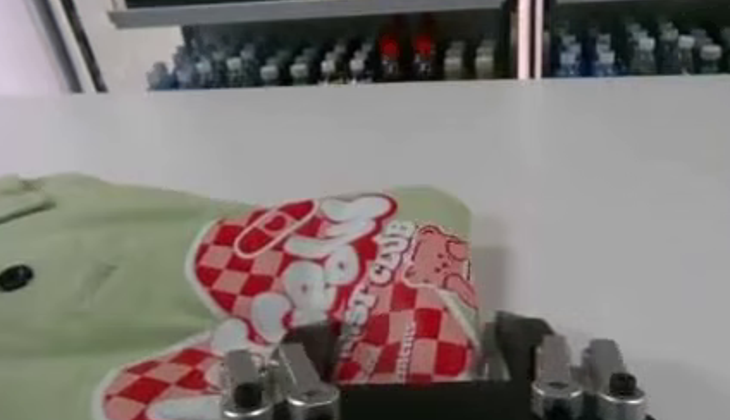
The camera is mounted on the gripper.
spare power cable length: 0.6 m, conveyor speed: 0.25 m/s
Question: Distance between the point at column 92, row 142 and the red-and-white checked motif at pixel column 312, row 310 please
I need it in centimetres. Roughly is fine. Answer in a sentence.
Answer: The point at column 92, row 142 and the red-and-white checked motif at pixel column 312, row 310 sit about 32 cm from each other.

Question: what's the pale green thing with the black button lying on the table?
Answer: a piece of clothing

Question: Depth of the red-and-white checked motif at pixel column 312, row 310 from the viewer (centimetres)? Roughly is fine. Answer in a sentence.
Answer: The camera sees the red-and-white checked motif at pixel column 312, row 310 at a depth of 22 cm.

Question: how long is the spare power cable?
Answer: The spare power cable is 0.6 m long.

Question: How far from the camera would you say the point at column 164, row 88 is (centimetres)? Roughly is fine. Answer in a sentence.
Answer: Relative to the camera, the point at column 164, row 88 sits at a depth of 148 cm.

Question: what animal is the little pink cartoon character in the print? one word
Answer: bear

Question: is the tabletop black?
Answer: no, it's white

